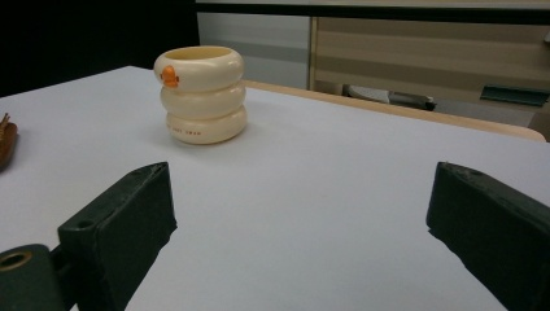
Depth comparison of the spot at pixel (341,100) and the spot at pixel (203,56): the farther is the spot at pixel (341,100).
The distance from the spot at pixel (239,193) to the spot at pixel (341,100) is 319 mm.
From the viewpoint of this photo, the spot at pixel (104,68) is 1114 mm away.
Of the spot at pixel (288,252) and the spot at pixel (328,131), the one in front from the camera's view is the spot at pixel (288,252).
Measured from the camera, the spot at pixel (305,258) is 199 mm away.
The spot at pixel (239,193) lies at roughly 262 mm from the camera.
